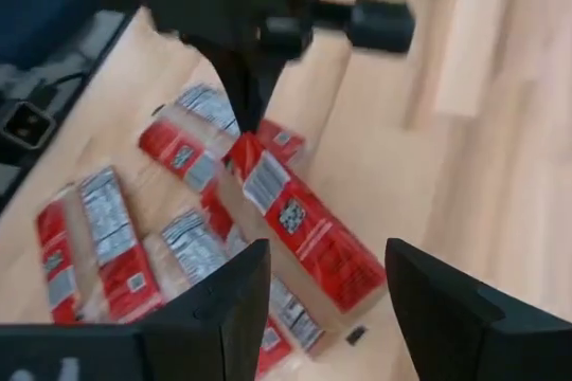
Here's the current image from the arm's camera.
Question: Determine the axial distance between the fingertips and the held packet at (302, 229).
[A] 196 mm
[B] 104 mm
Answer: B

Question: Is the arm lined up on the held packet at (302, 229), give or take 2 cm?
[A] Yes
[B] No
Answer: B

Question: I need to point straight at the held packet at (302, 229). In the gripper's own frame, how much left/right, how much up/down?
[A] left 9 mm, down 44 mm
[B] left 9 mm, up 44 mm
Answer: A

